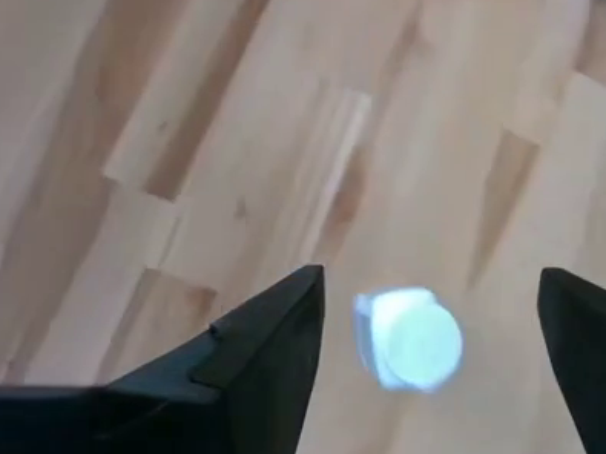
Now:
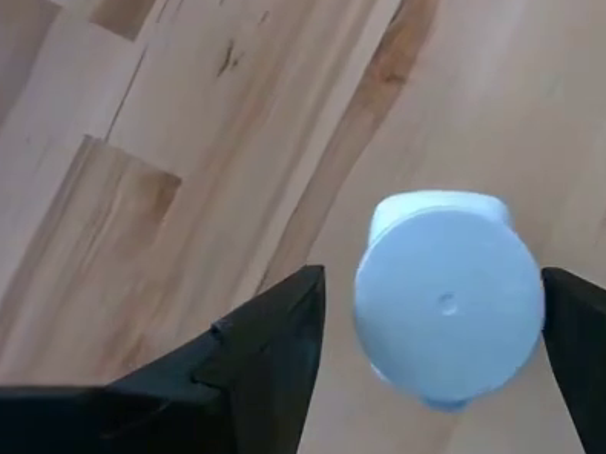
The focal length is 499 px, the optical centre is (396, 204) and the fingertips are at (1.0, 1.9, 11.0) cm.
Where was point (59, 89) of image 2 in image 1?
[120, 238]
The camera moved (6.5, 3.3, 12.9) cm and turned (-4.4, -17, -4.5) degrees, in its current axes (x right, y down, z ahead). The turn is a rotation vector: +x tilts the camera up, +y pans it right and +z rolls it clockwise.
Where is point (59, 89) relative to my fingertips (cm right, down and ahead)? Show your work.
Same point in image 1: (120, 238)
Lens distortion: small
Corrected for the turn = (120, 238) rotated by (4.4, 17, 4.5) degrees = (290, 184)
Disparity in x = 290 - 59 = 231 px
Pixels from centre = 290 - 396 = -106 px
Depth = (focal length · move right - pixels from centre · move ahead) / disparity = (499 · 6.5 - (-106) · 12.9) / 231 = (3243.5 - (-1367.4)) / 231 = 4610.9 / 231 = 20.0 cm
Right of the camera ≈ -13.7 cm
Down from the camera ≈ -4.7 cm
Offset = (right, down, depth) - fingertips = (-13.7, -4.7, 20.0) - (1.0, 1.9, 11.0) = (-14.7, -6.6, 9.0) cm
Between the fingers? no
